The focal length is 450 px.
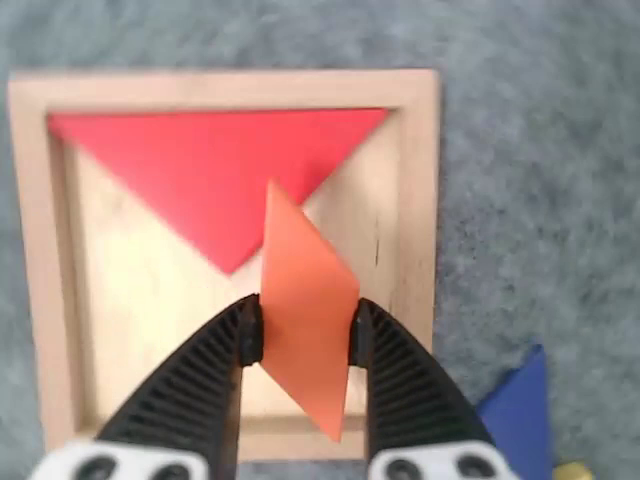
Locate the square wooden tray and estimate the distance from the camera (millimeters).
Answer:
(225, 87), 130 millimeters

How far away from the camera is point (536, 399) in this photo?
5.81 inches

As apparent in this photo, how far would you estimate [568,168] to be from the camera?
144 mm

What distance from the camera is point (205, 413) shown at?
0.08 metres

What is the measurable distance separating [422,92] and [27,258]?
127 mm

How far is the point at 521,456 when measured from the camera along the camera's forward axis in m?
0.15

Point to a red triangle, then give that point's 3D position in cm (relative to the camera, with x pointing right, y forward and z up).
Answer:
[215,165], at (-2.9, 13.3, 2.0)

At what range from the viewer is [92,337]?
148 millimetres

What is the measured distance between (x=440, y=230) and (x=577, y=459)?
0.10 metres

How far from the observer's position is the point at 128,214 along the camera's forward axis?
14.2cm

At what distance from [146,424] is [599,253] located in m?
0.14

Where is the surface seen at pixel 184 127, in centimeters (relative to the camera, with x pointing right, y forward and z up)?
(-3.8, 13.2, 3.1)

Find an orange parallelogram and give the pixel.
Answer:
[307,299]

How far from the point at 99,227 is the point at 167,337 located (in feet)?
0.13

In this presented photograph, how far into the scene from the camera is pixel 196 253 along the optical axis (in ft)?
0.47

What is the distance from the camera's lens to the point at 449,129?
0.465 feet

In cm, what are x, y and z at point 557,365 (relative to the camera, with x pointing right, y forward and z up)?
(8.1, 15.3, -4.4)
